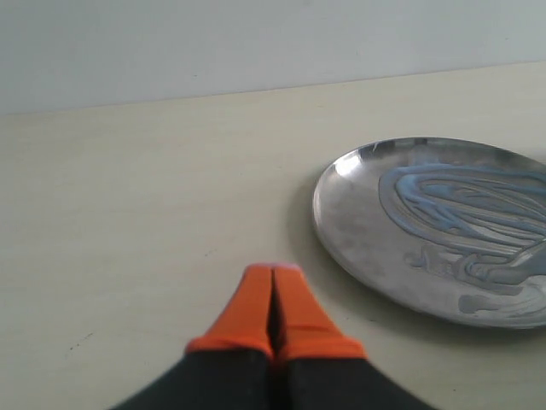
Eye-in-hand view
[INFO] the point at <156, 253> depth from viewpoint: 37 centimetres.
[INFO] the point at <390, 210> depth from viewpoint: 40 centimetres.
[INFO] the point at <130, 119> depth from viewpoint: 60 centimetres.
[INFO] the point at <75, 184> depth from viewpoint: 47 centimetres.
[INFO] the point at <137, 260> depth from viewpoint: 37 centimetres.
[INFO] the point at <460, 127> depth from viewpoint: 53 centimetres.
